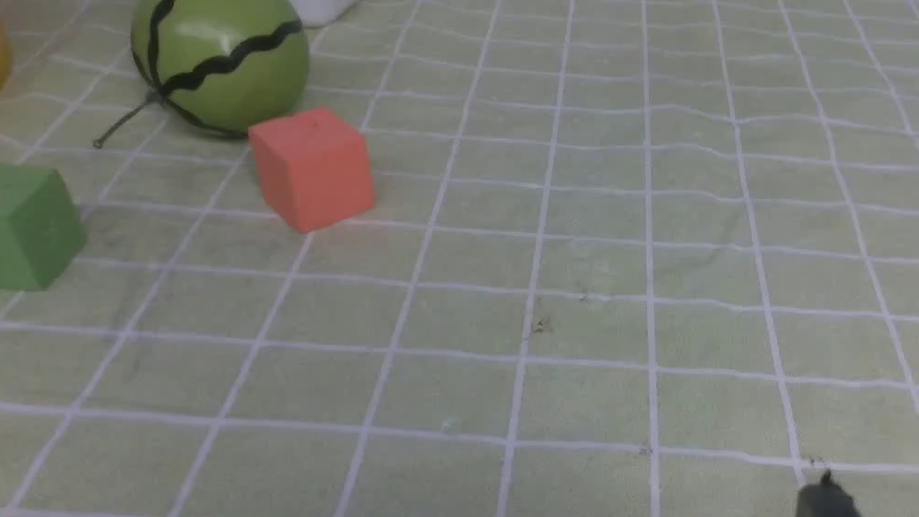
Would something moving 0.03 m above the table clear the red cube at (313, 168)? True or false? false
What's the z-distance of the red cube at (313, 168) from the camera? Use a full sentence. By my estimate, the red cube at (313, 168) is 0.366 m from the camera.
